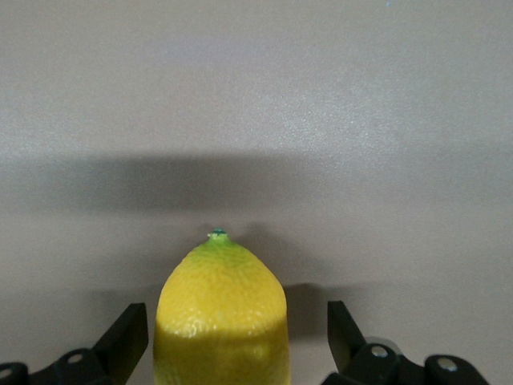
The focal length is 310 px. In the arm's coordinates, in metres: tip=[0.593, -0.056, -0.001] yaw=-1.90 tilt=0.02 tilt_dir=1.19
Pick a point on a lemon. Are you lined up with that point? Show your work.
Lemon: pixel (221, 334)
Spot straight below the gripper: (237, 306)
Gap right in the image ≈ -0.003 m
Gap up in the image ≈ 0.014 m, after correcting for the viewing angle (in raw pixels, the point is below the landing spot)
Image right, in the arm's axes = (cos(yaw), sin(yaw)) = (cos(-1.90), sin(-1.90)) = (-0.323, -0.946)
Image up, in the arm's axes = (-sin(yaw), cos(yaw)) = (0.946, -0.323)
Move = gap right × image right + gap up × image up = -0.003 × (-0.323, -0.946) + 0.014 × (0.946, -0.323) = (0.014, -0.002) m
Target = tip + move = (0.593, -0.056) + (0.014, -0.002) = (0.607, -0.058) m
Length of the move = √(0.014² + (-0.002)²) = 0.014 m
Lined up (within 0.02 m)? 0.014 < 0.02, so yes
